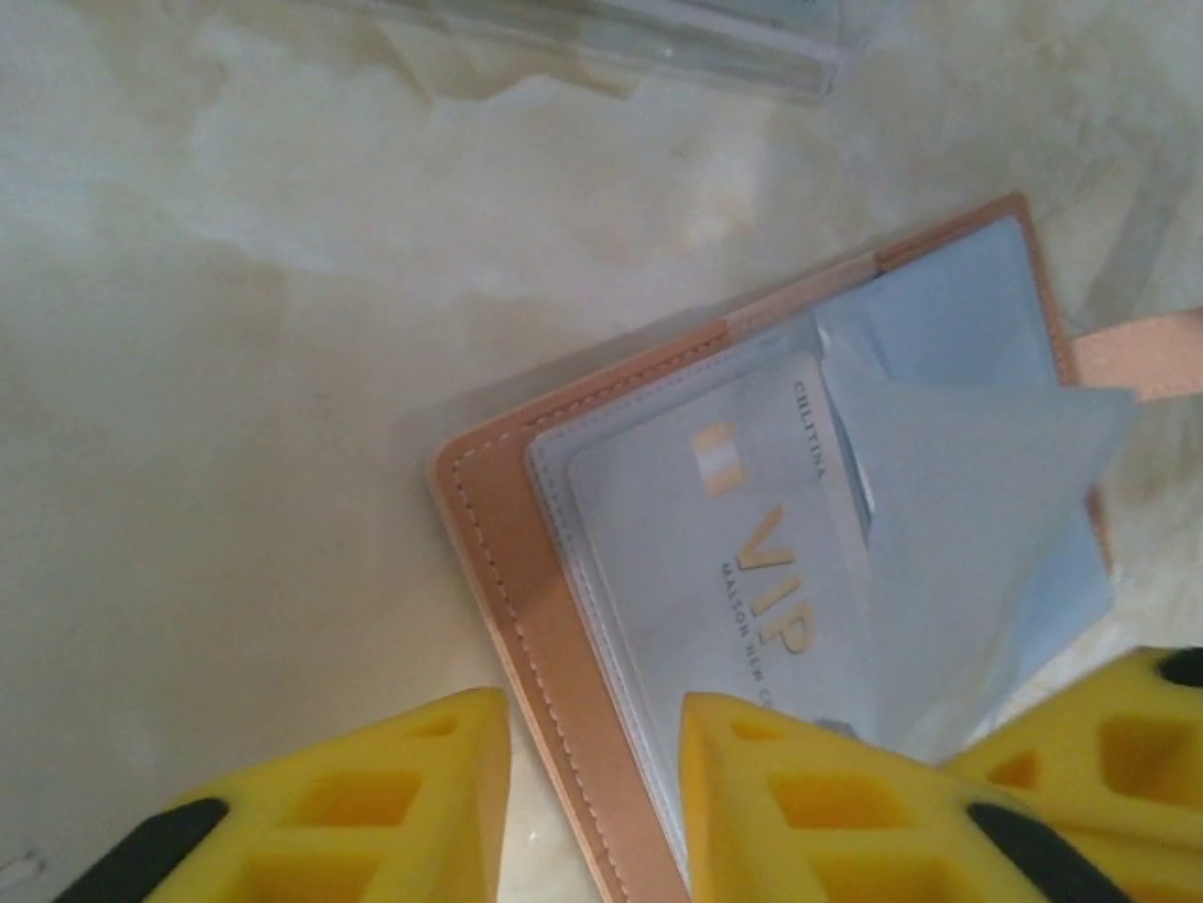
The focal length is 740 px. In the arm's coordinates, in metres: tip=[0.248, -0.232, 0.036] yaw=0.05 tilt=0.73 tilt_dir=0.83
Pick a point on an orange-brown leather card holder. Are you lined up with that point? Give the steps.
Orange-brown leather card holder: pixel (527, 621)
Where the gripper would land if lowered straight down: (527, 692)
Gap right in the picture ≈ 0.000 m
Gap up in the picture ≈ 0.010 m
Picture right, in the arm's axes = (cos(yaw), sin(yaw)) = (cos(0.05), sin(0.05)) = (0.999, 0.050)
Picture up, in the arm's axes = (-sin(yaw), cos(yaw)) = (-0.050, 0.999)
Move = gap right × picture right + gap up × picture up = 0.000 × (0.999, 0.050) + 0.010 × (-0.050, 0.999) = (-0.001, 0.010) m
Goal = tip + move = (0.248, -0.232) + (-0.001, 0.010) = (0.247, -0.222) m
Length of the move = √((-0.001)² + 0.010²) = 0.010 m
Lined up (within 0.02 m)? 0.010 < 0.02, so yes
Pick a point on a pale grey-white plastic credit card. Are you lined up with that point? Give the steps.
Pale grey-white plastic credit card: pixel (734, 546)
Where the gripper would land if lowered straight down: (527, 692)
Gap right in the picture ≈ 0.036 m
Gap up in the picture ≈ 0.020 m
Picture right, in the arm's axes = (cos(yaw), sin(yaw)) = (cos(0.05), sin(0.05)) = (0.999, 0.050)
Picture up, in the arm's axes = (-sin(yaw), cos(yaw)) = (-0.050, 0.999)
Move = gap right × picture right + gap up × picture up = 0.036 × (0.999, 0.050) + 0.020 × (-0.050, 0.999) = (0.035, 0.022) m
Goal = tip + move = (0.248, -0.232) + (0.035, 0.022) = (0.283, -0.210) m
Length of the move = √(0.035² + 0.022²) = 0.041 m
Lined up (within 0.02 m)? 0.041 ≥ 0.02, so no
